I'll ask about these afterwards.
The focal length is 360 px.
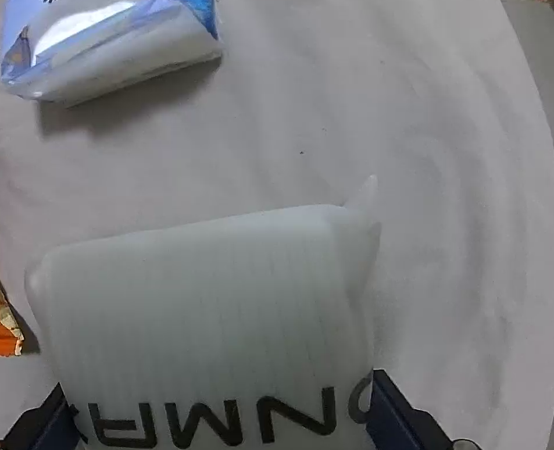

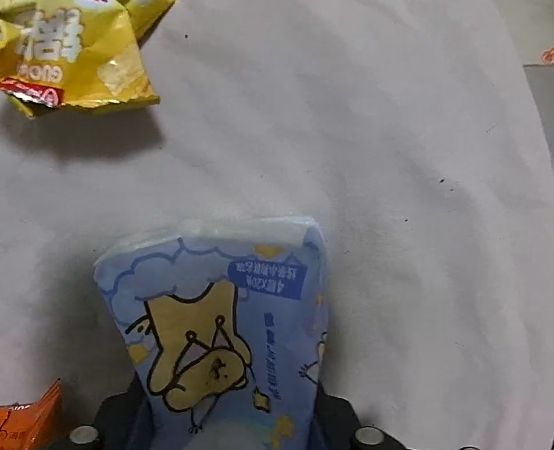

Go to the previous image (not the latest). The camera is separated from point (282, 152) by 4.7 inches.
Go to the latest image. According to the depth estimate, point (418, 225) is 5.0 inches from the camera.
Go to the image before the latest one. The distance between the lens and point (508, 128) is 4.8 inches.
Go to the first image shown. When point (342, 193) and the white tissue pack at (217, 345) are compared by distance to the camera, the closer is the white tissue pack at (217, 345).
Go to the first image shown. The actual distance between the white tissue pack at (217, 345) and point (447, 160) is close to 4.0 inches.
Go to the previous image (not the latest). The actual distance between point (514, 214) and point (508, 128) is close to 1.4 inches.
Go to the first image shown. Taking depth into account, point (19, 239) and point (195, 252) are 3.5 inches apart.
